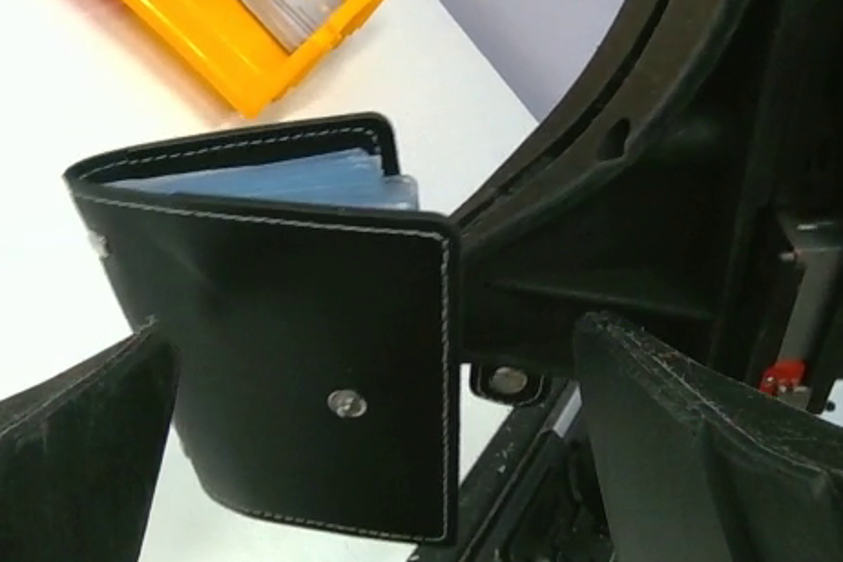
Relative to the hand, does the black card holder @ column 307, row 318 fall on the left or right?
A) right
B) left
B
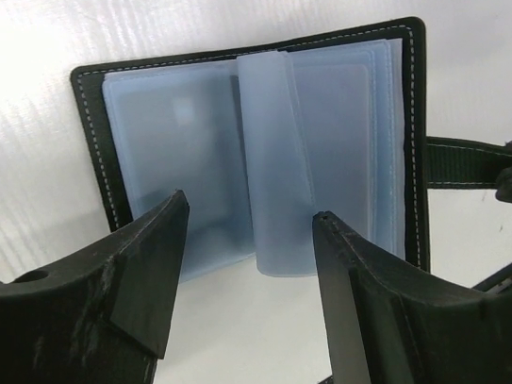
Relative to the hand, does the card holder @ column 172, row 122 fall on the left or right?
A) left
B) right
A
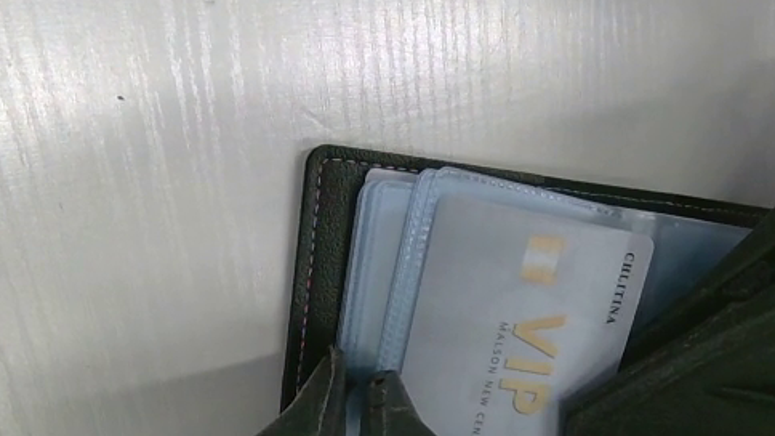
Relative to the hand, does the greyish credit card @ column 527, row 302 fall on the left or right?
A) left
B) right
B
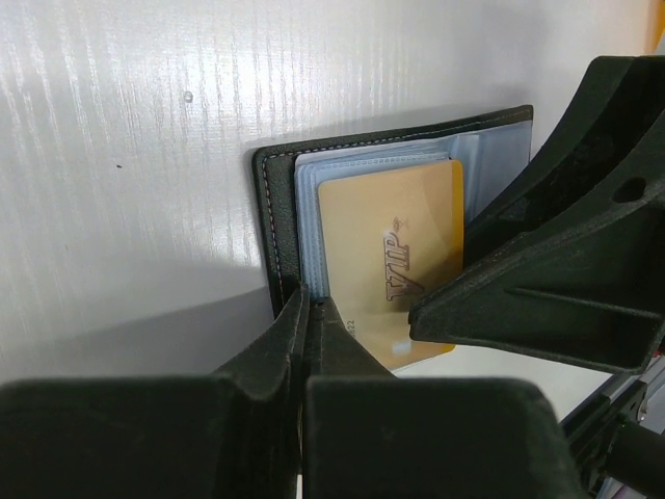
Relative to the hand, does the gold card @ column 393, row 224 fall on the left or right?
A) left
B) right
B
